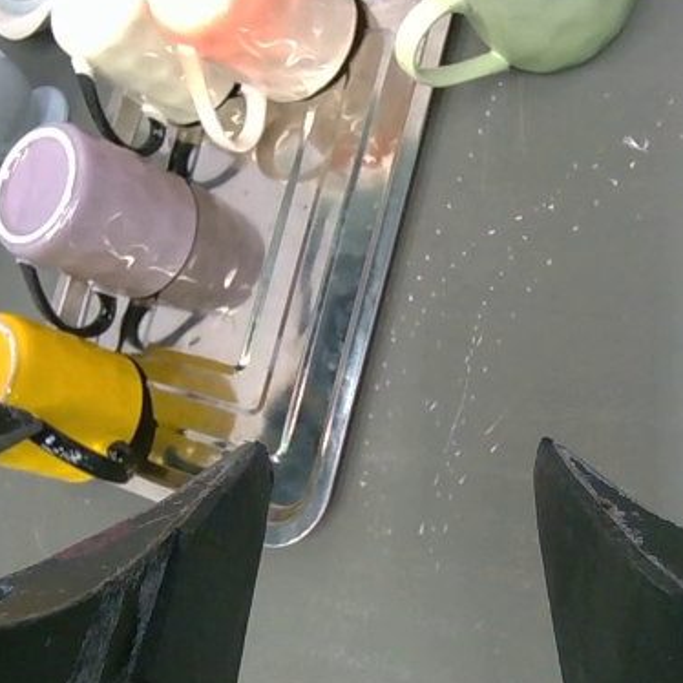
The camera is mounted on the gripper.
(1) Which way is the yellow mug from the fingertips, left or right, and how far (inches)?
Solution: The off-center distance of the yellow mug from the gripper centerline is 7.6 in left.
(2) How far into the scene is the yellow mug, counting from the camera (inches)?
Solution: By my estimate, the yellow mug is 16.1 in from the camera.
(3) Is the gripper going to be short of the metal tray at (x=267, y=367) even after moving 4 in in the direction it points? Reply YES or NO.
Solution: YES
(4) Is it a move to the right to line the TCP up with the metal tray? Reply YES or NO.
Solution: NO
